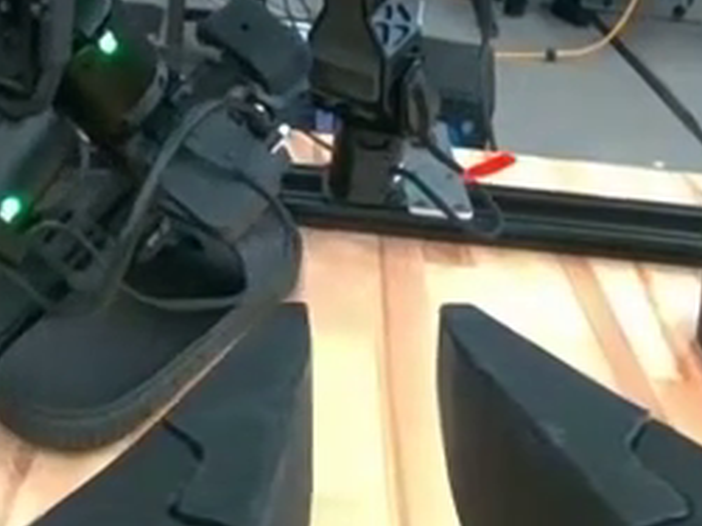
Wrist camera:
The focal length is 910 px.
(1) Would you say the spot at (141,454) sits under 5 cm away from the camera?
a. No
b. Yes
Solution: a.
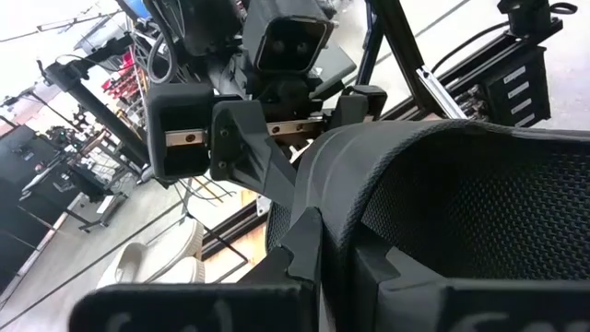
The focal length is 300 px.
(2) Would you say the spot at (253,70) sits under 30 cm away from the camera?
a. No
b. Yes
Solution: b.
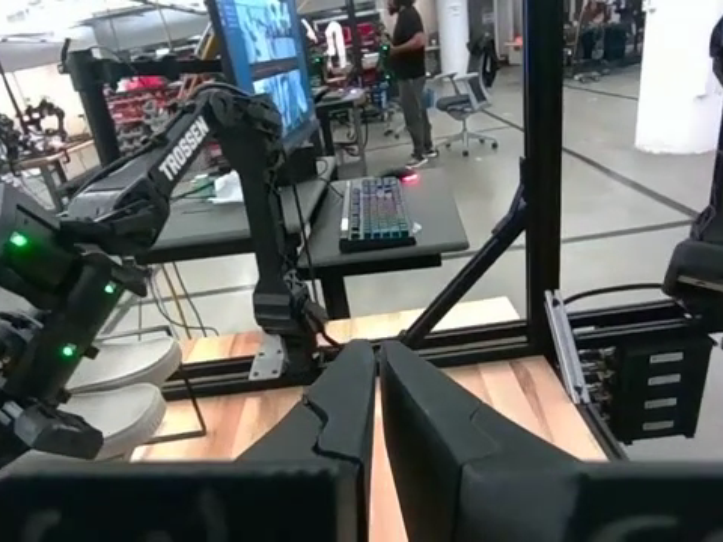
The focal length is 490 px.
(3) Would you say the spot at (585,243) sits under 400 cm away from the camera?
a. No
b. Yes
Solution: b.
